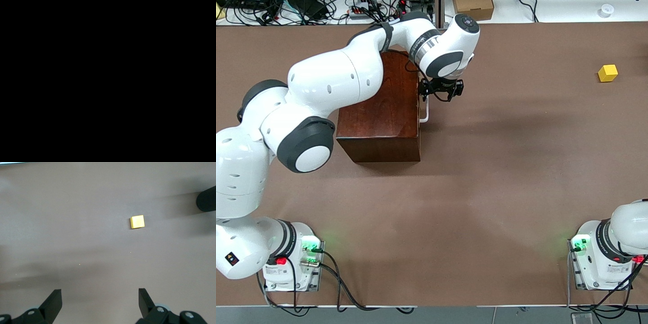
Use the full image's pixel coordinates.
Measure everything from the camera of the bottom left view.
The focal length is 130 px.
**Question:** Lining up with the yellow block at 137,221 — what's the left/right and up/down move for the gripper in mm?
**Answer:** 137 to the right; 105 up

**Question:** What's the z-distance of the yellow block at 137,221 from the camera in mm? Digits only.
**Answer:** 552

